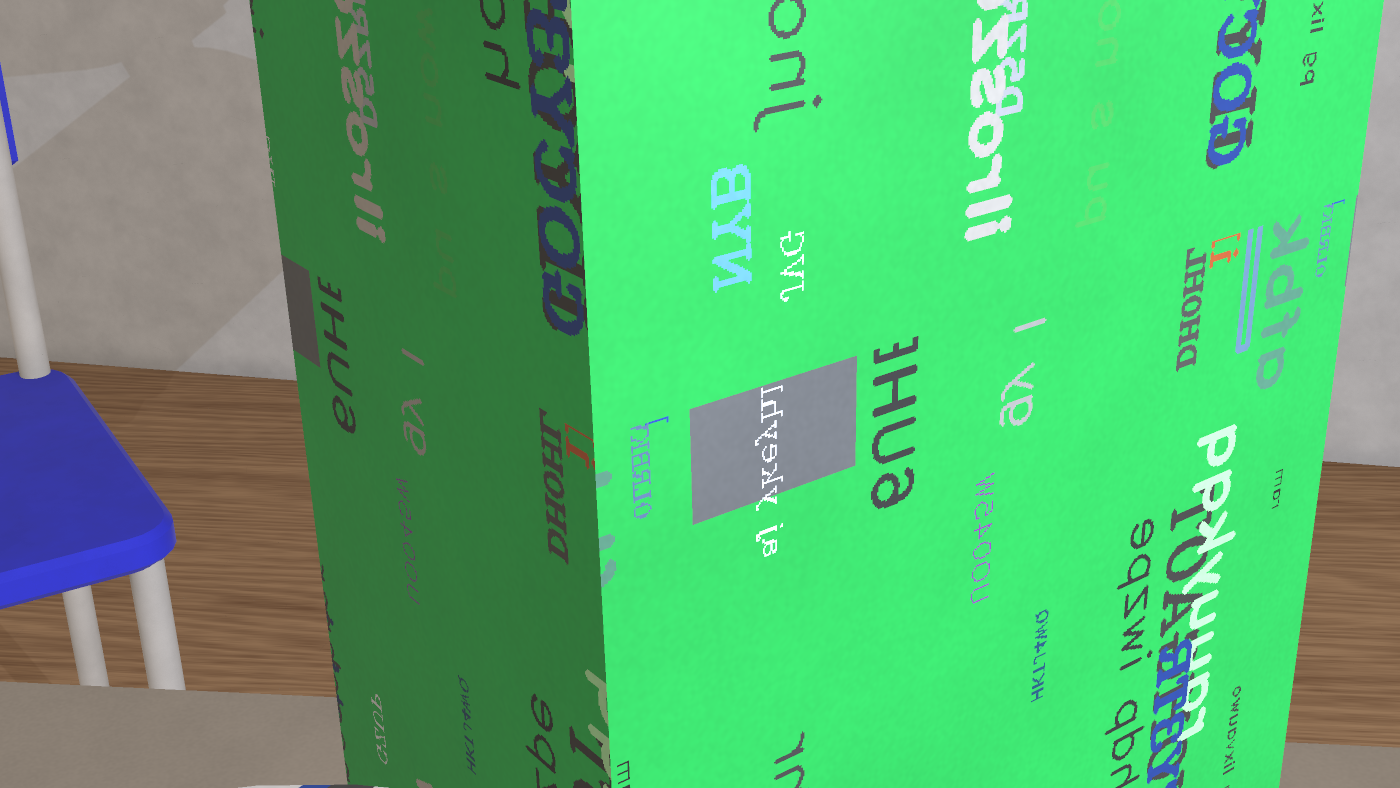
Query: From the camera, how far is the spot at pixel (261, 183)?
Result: ~106.0 in
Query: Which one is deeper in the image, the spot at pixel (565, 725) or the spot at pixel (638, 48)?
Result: the spot at pixel (565, 725)
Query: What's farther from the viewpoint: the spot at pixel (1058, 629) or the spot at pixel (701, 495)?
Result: the spot at pixel (1058, 629)
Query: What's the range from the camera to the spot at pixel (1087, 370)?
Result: ~7.0 in
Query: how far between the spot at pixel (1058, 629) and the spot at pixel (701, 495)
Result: ~2.3 in
